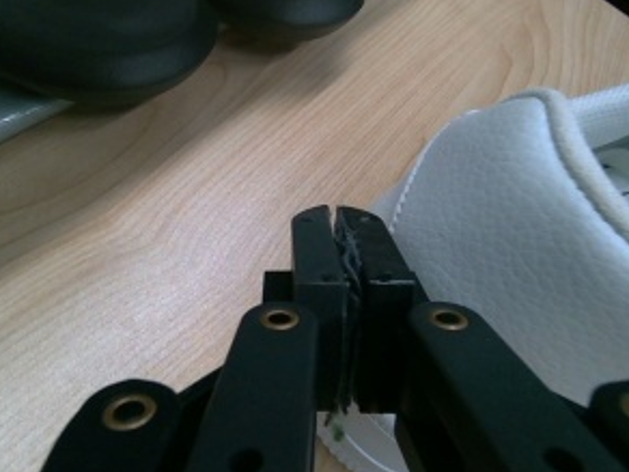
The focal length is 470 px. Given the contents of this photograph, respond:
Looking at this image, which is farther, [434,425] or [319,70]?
[319,70]

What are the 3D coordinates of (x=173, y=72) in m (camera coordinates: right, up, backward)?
(-0.048, 0.056, -0.157)

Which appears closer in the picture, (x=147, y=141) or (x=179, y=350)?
(x=179, y=350)

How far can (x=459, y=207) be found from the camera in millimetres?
103

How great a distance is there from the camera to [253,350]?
0.218 ft

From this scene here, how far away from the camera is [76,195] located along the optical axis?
154 mm

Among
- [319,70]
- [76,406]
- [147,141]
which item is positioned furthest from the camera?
[319,70]

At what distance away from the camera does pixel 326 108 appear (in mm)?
223

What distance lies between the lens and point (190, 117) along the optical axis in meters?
0.19

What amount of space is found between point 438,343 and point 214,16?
161 millimetres

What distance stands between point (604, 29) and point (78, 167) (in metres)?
0.43

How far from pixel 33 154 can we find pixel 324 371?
5.26 inches

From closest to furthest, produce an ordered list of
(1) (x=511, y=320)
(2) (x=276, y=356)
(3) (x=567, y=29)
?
(2) (x=276, y=356)
(1) (x=511, y=320)
(3) (x=567, y=29)

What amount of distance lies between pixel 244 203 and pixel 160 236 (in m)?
0.04

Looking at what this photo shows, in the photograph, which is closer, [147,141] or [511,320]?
[511,320]

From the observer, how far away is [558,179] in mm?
103

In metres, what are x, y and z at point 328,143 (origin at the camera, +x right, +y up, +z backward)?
(0.006, 0.042, -0.211)

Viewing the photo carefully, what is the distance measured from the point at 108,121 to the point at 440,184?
131 mm

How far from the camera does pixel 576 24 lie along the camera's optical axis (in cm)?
38.8

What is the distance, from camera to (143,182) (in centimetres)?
16.6

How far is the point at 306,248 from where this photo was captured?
0.09 m

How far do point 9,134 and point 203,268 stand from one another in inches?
3.14

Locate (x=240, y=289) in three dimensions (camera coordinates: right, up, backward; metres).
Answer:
(-0.026, -0.018, -0.158)
